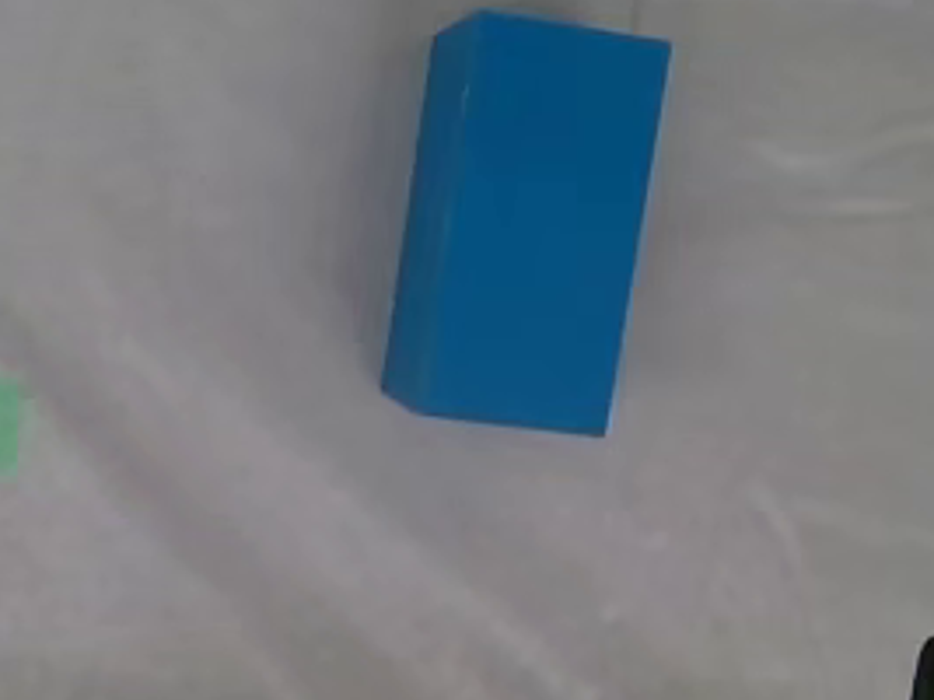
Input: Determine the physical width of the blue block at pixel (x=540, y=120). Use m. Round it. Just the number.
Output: 0.05
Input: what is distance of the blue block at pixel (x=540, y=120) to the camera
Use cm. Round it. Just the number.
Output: 27
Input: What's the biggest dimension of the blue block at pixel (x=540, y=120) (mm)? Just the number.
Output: 78
